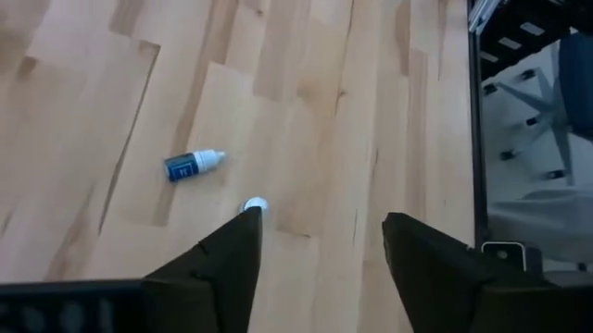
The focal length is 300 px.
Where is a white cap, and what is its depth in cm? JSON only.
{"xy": [208, 157], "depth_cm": 24.4}
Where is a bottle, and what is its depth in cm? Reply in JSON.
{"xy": [186, 166], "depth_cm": 23.5}
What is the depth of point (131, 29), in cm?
26.2
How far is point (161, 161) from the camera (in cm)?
24.5
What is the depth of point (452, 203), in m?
0.337
